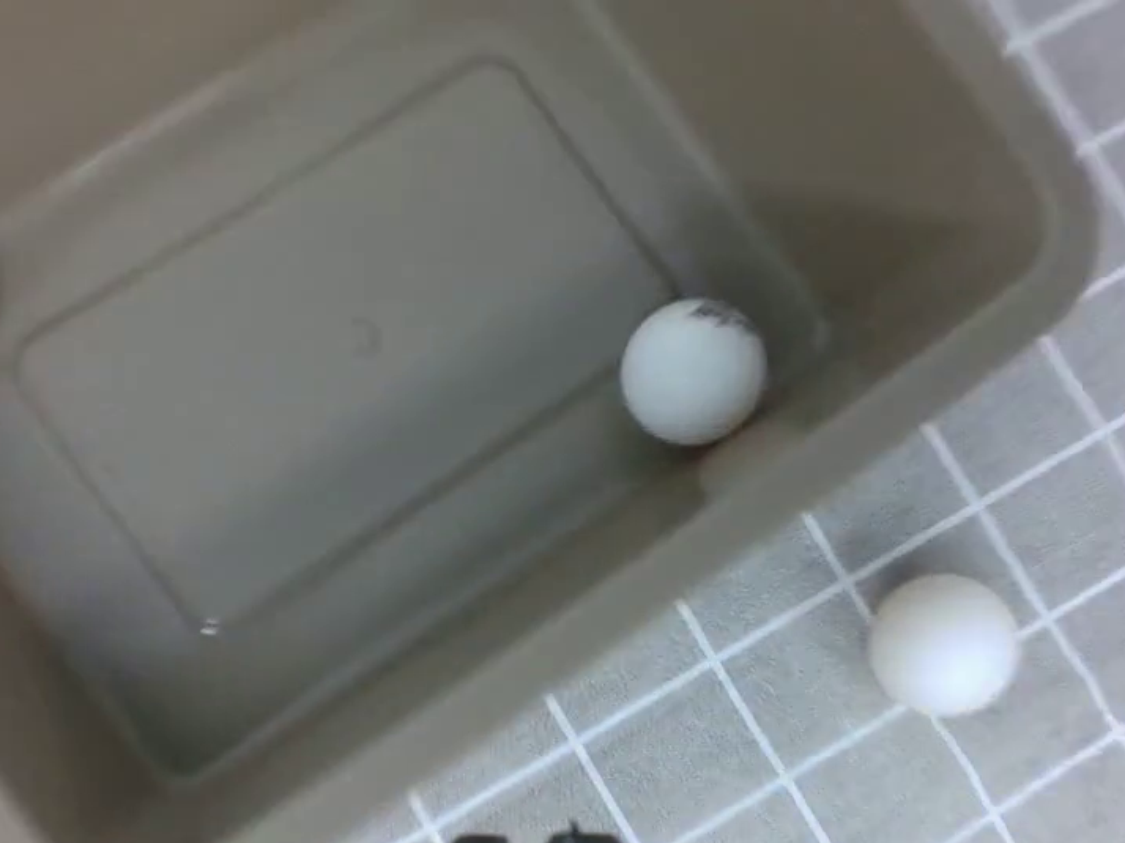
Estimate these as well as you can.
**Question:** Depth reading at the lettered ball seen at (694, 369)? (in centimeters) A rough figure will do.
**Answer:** 40

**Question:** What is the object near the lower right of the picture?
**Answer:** A white ball

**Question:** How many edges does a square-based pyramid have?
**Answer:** Eight

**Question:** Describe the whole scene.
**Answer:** A grey-brown plastic container, seen from above, fills much of the view and holds one white ball with dark markings in its corner. A second, plain-looking white ball rests outside it on a grey surface with a pattern of white lines. Small dark tips poke in at the bottom edge of the picture.

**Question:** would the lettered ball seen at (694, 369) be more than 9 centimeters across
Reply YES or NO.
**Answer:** NO.

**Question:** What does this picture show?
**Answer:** It shows a grey-brown plastic bin with a white ball inside it and another white ball on the checked surface beside it.

